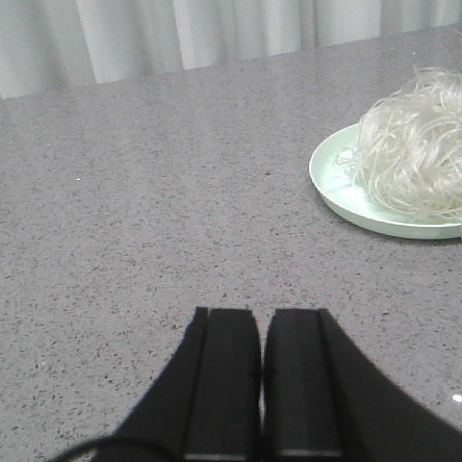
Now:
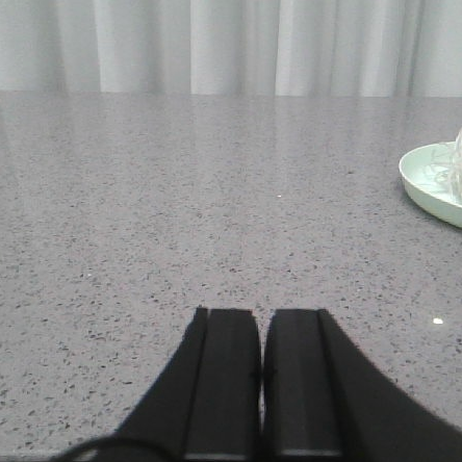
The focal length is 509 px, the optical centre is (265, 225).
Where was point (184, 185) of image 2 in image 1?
[113, 224]
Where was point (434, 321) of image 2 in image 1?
hidden
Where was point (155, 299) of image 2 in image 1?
[110, 378]
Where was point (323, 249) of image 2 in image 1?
[252, 282]
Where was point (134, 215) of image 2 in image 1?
[72, 276]
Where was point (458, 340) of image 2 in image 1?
hidden
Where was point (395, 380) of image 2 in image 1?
hidden
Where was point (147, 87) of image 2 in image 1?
[49, 83]
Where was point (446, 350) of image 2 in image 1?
hidden
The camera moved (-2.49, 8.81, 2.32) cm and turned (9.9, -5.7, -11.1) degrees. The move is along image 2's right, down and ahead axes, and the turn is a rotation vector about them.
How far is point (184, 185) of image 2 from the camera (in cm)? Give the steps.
Same point in image 1: (113, 224)
Lens distortion: small
With the camera's turn undone = (113, 224) rotated by (-9.9, 5.7, 11.1) degrees = (160, 287)
Shift in y = 287 - 185 = 102 px
Pixels from centre = 287 - 225 = 62 px
Depth = (focal length * move down - pixels from centre * move ahead) / shift = (509 * 8.81 - 62 * 2.32) / 102 = (4484.29 - 143.84) / 102 = 4340.45 / 102 = 42.6 cm
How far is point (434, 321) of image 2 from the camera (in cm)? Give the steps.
Same point in image 1: hidden, so can't triangulate
Depth ≈ 26.1 cm
